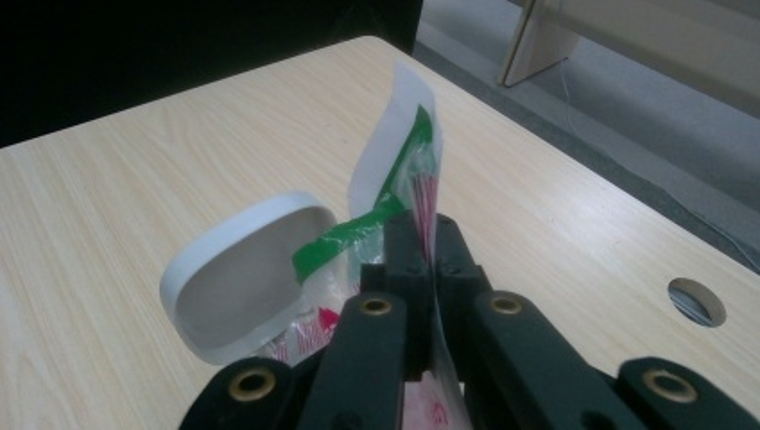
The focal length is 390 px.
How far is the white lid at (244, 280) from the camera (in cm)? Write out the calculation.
Physical size ≈ 7.2 cm
Edges: (177, 329), (333, 217)
Size in pixels = √((333 − 177)² + (329 − 217)²) = 192 px
Depth = focal length × physical size ÷ size in pixels = 390 × 7.2 ÷ 192 = 14.6 cm
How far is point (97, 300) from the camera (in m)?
0.298
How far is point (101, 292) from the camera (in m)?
0.302
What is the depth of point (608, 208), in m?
0.417
